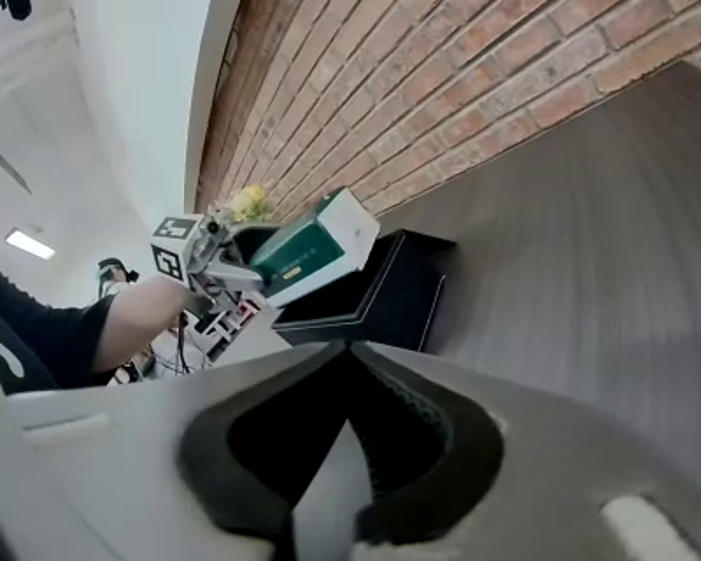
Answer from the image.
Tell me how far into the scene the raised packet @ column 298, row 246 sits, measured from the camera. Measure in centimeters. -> 26.6
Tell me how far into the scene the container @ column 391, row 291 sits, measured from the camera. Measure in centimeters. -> 26.8
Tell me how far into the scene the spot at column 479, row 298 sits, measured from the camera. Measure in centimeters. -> 27.0
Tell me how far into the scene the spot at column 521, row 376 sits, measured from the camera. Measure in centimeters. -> 18.3
